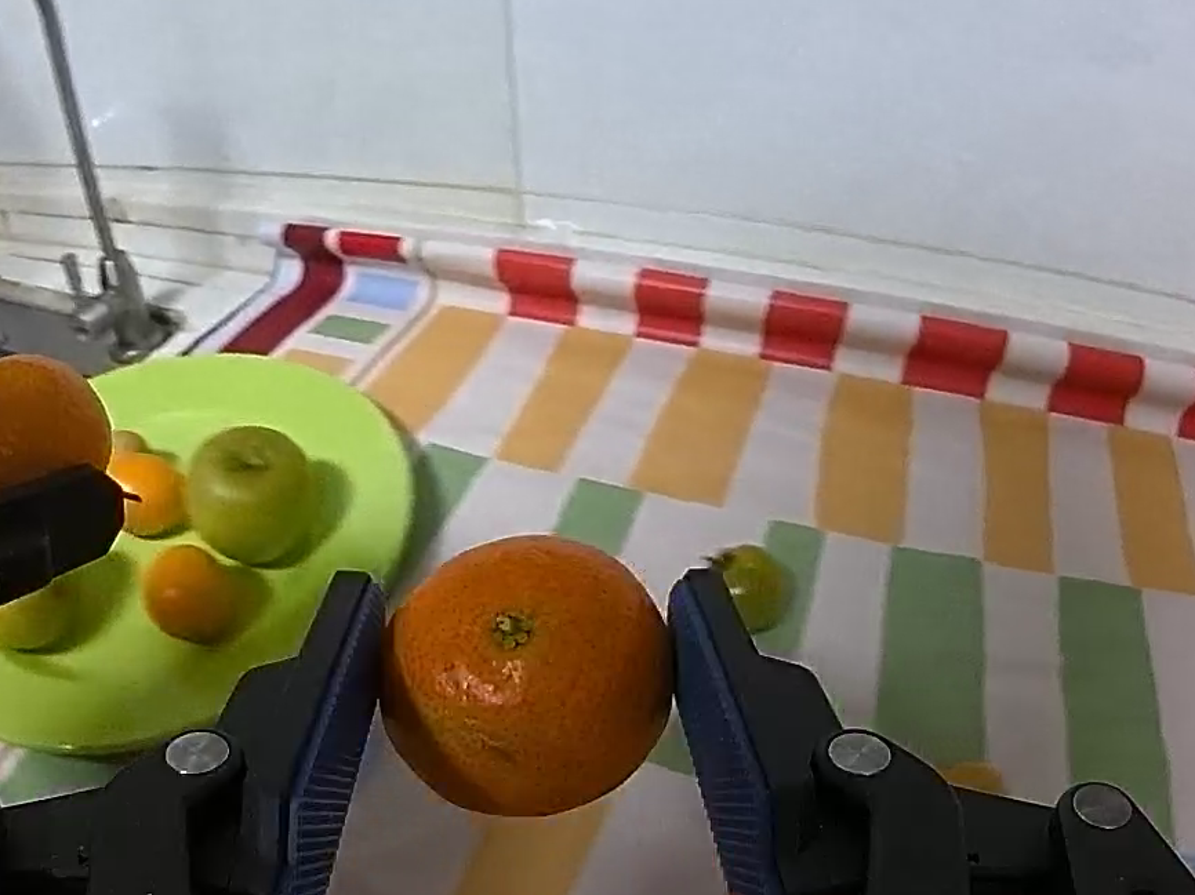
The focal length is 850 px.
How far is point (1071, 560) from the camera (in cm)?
27.6
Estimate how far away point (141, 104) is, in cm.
50.6
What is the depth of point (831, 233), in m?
0.380
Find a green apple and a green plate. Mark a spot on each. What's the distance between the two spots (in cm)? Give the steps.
Green apple: pixel (253, 494), depth: about 27.8 cm
Green plate: pixel (362, 440), depth: about 34.1 cm
Offset in the image plane: about 3.0 cm
Depth offset = 34.1 - 27.8 = 6.3 cm
Total distance = sqrt(offset in the image plane^2 + depth offset^2) = sqrt(3.0^2 + 6.3^2) = 7.0 cm
